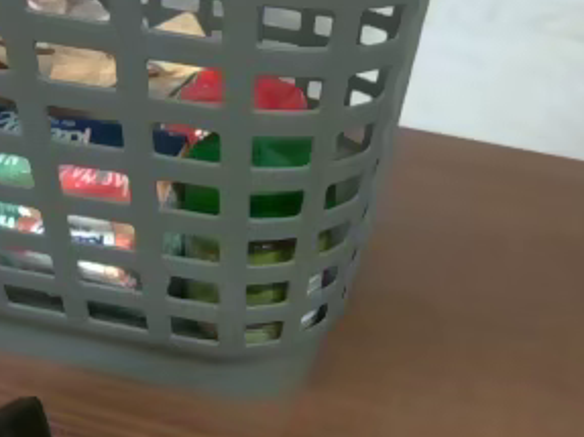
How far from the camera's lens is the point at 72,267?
289mm

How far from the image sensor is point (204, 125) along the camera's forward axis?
0.226m

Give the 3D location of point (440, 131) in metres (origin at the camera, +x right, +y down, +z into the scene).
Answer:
(0.142, -0.083, 0.612)

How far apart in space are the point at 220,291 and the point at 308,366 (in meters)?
0.088

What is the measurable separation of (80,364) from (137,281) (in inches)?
2.73

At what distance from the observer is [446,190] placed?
516 millimetres

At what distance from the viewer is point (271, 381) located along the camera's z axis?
1.083 ft

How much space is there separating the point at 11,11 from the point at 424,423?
243 mm

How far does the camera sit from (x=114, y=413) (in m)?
0.319

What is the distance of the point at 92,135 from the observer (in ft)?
0.819

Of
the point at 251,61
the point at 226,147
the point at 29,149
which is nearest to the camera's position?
the point at 251,61

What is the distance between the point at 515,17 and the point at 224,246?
39.6cm

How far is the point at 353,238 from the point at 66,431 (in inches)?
5.91

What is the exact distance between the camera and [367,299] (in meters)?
0.394

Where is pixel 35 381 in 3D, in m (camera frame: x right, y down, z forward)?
(-0.117, 0.075, 0.333)

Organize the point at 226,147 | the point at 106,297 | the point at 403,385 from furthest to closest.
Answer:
the point at 403,385 → the point at 106,297 → the point at 226,147

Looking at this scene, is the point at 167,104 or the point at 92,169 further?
the point at 92,169

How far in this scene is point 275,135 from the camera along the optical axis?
0.226 m

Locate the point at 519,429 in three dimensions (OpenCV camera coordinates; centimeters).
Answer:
(11.2, 10.4, 31.5)

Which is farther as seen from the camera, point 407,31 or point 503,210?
point 503,210

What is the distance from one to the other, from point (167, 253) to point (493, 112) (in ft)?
1.314

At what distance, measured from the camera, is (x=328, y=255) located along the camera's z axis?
0.934ft

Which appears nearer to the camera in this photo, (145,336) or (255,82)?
(255,82)
